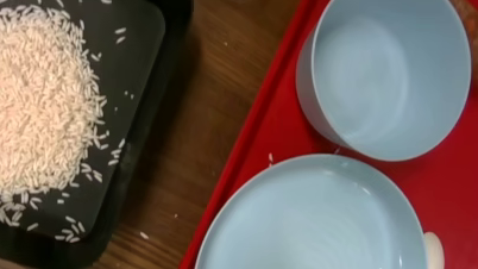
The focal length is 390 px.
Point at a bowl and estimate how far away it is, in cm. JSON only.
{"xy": [385, 56], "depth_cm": 29.2}
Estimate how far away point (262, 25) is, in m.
0.272
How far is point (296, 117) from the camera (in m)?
0.282
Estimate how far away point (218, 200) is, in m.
0.268
